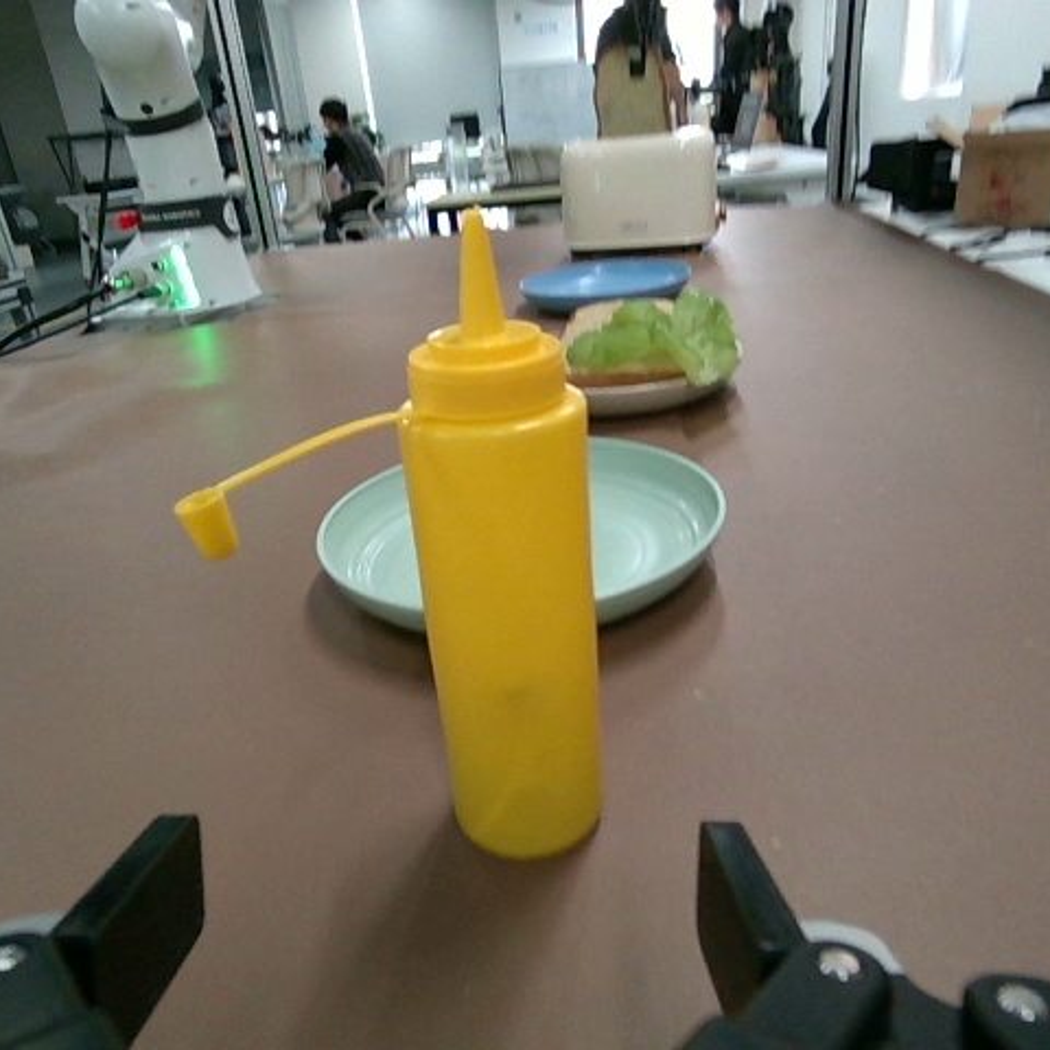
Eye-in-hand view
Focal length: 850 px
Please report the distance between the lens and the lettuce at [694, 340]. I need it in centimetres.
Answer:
62.4 centimetres
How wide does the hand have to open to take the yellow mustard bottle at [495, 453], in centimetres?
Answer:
4.5 centimetres
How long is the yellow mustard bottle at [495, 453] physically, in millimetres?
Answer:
179 millimetres
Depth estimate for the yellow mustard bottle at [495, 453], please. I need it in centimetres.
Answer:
20.1 centimetres
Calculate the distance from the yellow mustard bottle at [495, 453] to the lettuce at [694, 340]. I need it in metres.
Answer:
0.462 metres
